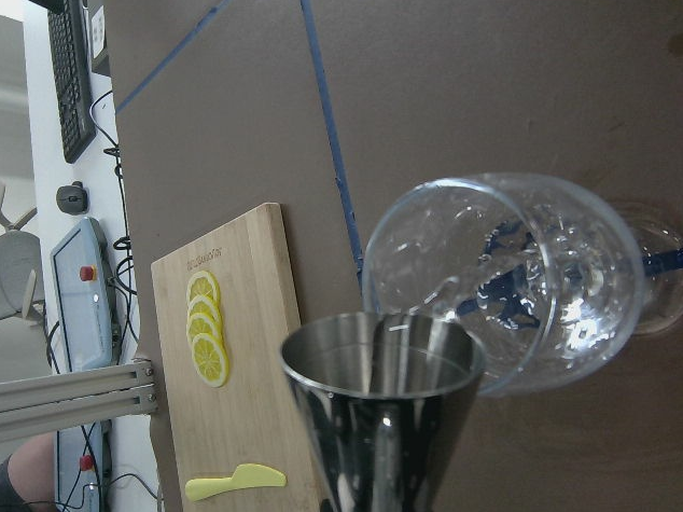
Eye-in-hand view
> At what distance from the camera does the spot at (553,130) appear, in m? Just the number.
0.320
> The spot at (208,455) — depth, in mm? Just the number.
548
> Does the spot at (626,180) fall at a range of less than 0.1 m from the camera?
No.
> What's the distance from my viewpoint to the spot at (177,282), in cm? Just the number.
59.5
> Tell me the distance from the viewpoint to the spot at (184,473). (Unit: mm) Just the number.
578
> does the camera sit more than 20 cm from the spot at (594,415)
Yes.
